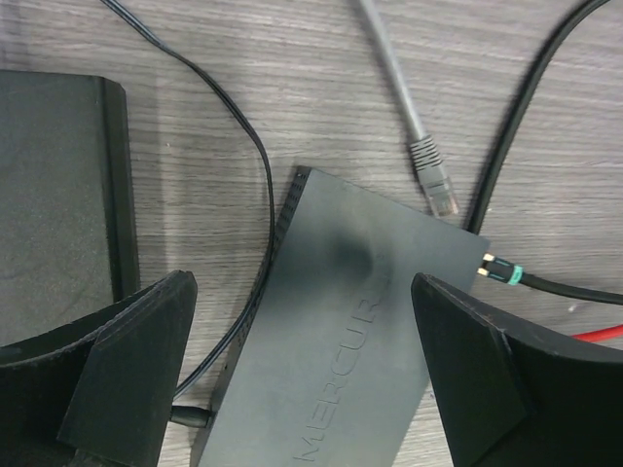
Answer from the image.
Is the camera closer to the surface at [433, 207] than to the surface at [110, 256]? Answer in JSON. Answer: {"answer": false}
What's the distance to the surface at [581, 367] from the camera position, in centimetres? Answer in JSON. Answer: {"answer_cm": 5.8}
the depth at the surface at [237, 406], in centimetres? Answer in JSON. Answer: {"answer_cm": 17.1}
